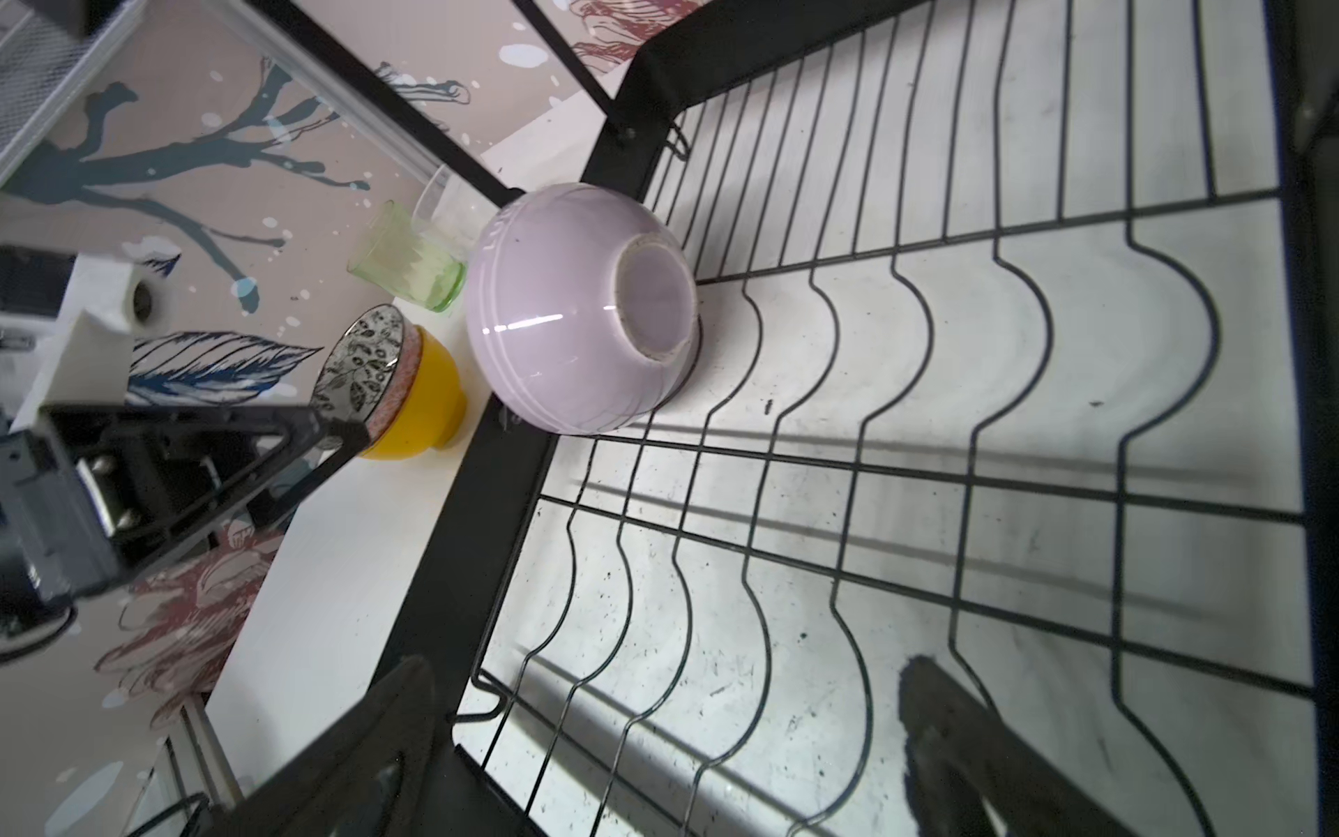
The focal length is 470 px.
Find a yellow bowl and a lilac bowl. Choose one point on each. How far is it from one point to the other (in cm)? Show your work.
Yellow bowl: pixel (427, 405), depth ≈ 37.0 cm
Lilac bowl: pixel (572, 311), depth ≈ 18.4 cm
Difference across the image ≈ 15.5 cm
Depth difference = 37.0 − 18.4 = 18.6 cm
Straight-line distance = √(difference across the image² + depth difference²) = √(15.5² + 18.6²) = 24.2 cm
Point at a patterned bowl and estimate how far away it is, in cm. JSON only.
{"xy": [363, 363], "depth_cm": 41.6}
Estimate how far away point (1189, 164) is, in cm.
16.0
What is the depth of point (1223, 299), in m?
0.143
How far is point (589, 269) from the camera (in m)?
0.184
